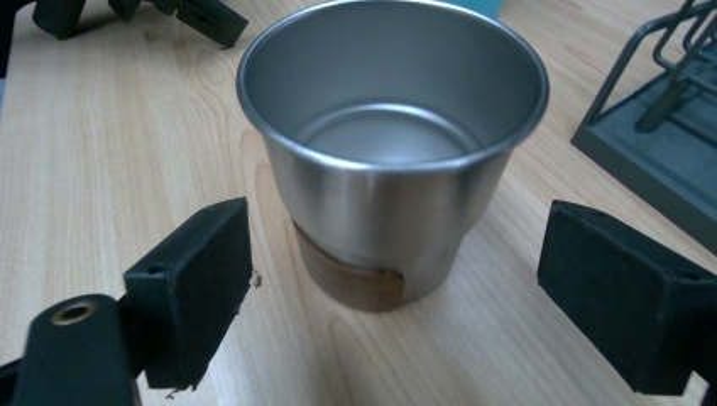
Q: Which one is farther, camera-wise: the cup at pixel (389, 170) or pixel (38, 153)?
A: pixel (38, 153)
Q: How far into the scene is pixel (633, 80), counting from the camera (centimeters)? Number only.
A: 22.9
Q: Out of pixel (63, 146) and pixel (503, 325), which is closer in?
A: pixel (503, 325)
Q: Say the depth of pixel (134, 131). (in centimeters) Number only.
A: 20.8
Q: what is distance between pixel (633, 80) and pixel (503, 325)
(in centimeters) Number only.
A: 19.4
Q: does the camera sit more than 10 cm from pixel (110, 170)
Write 1 for yes and 0 for no.
A: 1
Q: What depth does the camera see pixel (310, 212) at (centimeters)? Number only.
A: 9.6
